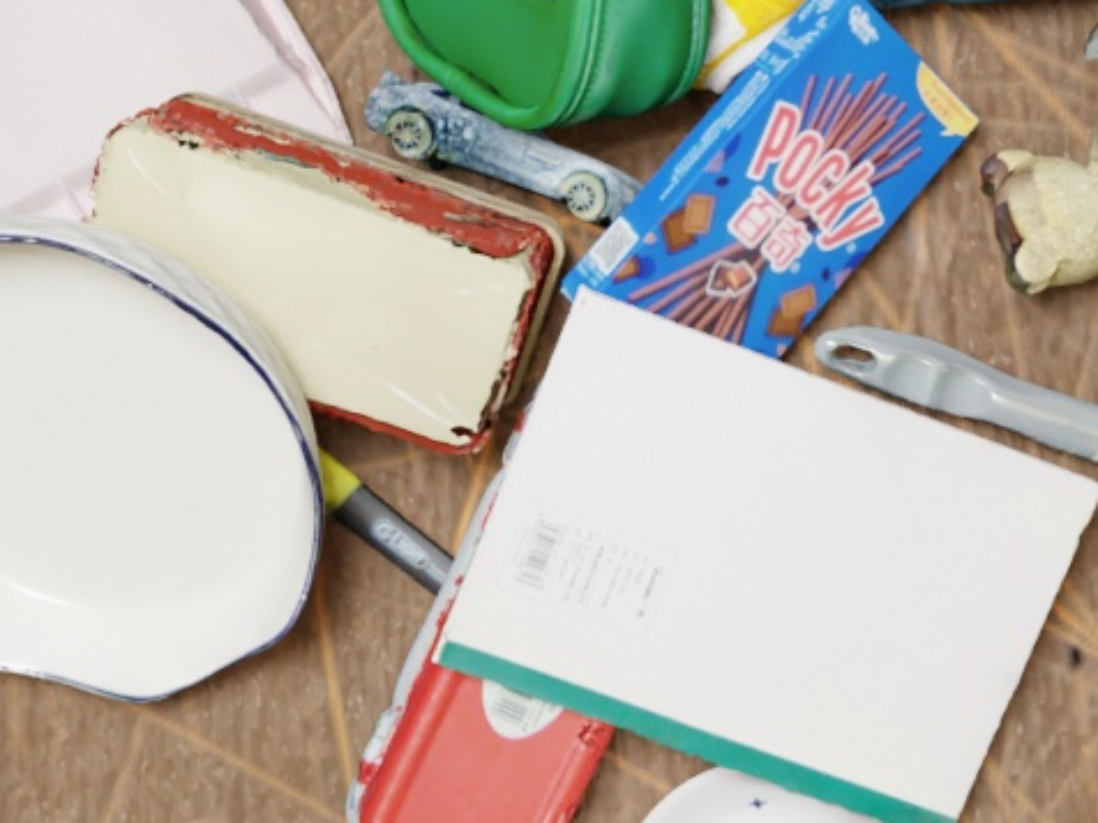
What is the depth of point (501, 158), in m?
0.805
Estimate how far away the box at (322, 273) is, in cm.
79.2
